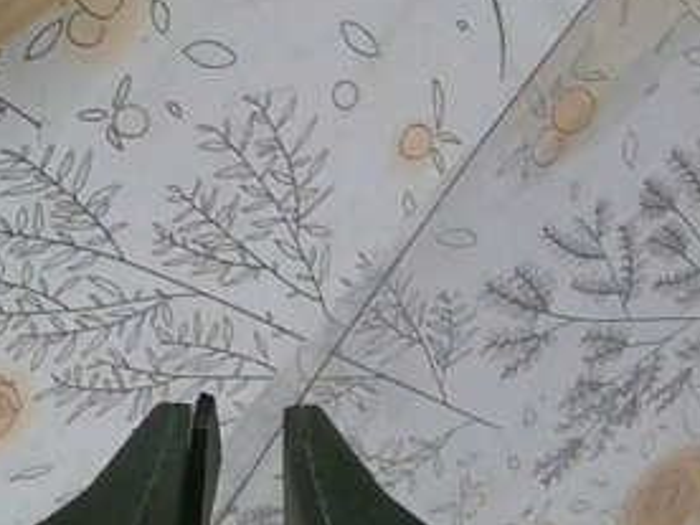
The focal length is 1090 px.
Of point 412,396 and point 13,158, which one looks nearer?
point 13,158

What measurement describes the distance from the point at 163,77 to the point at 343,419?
101 mm

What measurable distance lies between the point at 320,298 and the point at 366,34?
2.31 inches

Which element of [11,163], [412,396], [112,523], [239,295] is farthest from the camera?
[412,396]

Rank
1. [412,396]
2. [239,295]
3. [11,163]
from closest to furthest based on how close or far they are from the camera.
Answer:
1. [11,163]
2. [239,295]
3. [412,396]

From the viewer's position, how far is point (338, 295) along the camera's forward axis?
0.241m

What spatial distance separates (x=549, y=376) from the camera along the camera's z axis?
29.3cm

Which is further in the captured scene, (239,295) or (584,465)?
(584,465)

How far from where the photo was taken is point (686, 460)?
347 millimetres

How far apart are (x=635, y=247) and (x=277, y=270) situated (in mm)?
106

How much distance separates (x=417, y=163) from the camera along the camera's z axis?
23.5cm

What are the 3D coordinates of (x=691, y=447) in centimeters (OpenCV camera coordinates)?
(10.5, 5.7, 34.6)

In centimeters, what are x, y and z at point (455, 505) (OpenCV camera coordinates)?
(2.8, 6.6, 29.9)

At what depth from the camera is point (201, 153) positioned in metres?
0.206

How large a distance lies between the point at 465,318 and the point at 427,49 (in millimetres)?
72

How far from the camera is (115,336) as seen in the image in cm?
21.5

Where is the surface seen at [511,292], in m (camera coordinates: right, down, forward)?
(0.038, 0.007, 0.270)

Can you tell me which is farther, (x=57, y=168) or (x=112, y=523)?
(x=57, y=168)

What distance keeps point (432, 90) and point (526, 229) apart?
0.164 ft

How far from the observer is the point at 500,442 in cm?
29.6

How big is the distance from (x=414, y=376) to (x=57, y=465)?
3.52 inches

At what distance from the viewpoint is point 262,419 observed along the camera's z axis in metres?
0.245

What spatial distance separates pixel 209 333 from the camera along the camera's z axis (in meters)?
0.227
